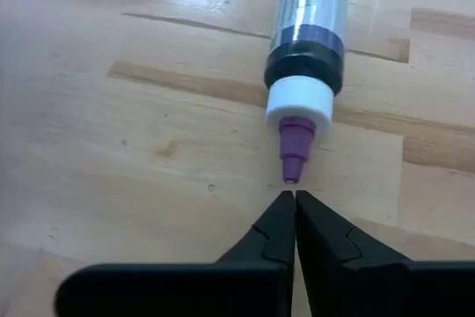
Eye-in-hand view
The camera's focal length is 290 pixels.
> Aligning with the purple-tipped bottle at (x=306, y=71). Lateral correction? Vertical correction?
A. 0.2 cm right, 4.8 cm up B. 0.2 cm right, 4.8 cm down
A
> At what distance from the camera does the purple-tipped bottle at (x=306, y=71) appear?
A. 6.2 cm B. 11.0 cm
B
